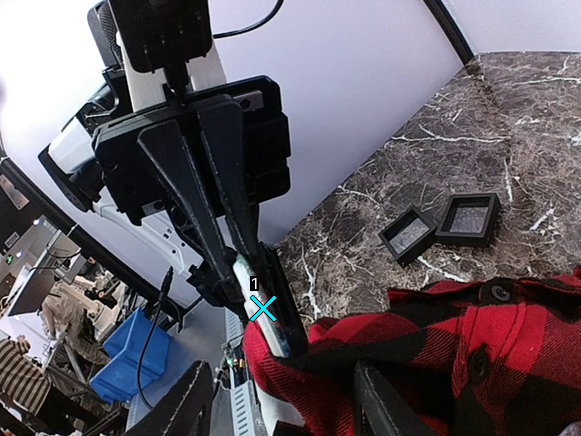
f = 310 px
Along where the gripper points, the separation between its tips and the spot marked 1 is 0.2 inches.
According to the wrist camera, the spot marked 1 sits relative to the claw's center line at 1.0 inches up.
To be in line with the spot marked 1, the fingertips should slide 0.2 inches left.
